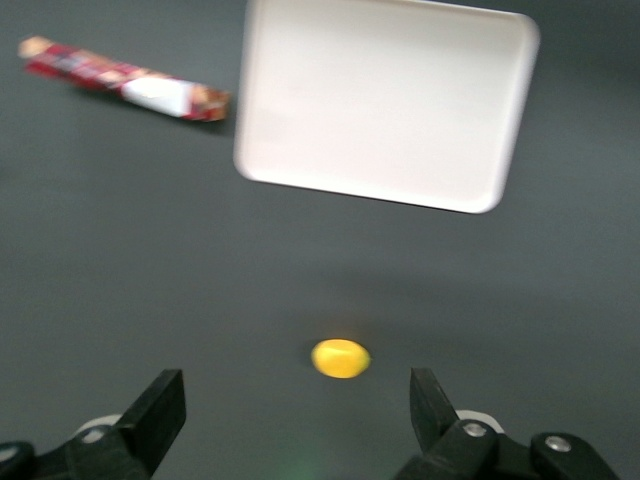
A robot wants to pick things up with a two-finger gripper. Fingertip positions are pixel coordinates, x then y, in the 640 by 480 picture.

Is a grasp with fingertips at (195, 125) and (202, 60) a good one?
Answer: No

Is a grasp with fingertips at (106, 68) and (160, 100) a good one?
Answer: No

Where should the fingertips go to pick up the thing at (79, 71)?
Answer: [[134, 107], [141, 62]]

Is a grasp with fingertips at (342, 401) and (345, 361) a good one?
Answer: No

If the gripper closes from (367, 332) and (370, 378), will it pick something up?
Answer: No

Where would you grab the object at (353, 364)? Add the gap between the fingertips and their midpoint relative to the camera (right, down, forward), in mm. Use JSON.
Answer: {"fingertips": [[339, 380], [344, 330]], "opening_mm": 87, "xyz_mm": [30, 178, 622]}

